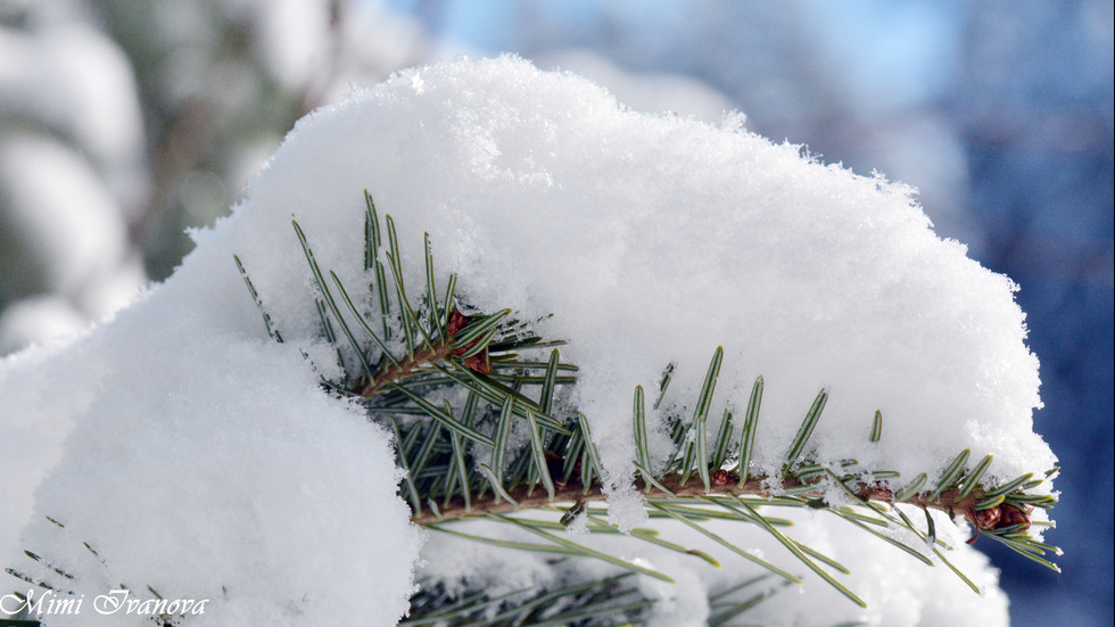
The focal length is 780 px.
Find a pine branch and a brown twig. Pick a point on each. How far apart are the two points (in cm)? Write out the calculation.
Pine branch: pixel (569, 454), depth ~ 17.3 cm
Brown twig: pixel (729, 488), depth ~ 16.6 cm
Gap across the image ~ 3.4 cm
Depth gap = 17.3 - 16.6 = 0.7 cm
Total distance = sqrt(gap across the image**2 + depth gap**2) = sqrt(3.4**2 + 0.7**2) = 3.5 cm
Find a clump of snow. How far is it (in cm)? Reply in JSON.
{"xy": [669, 263], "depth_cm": 15.9}
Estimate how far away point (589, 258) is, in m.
0.160
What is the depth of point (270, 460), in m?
0.151
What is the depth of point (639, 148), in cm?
16.7
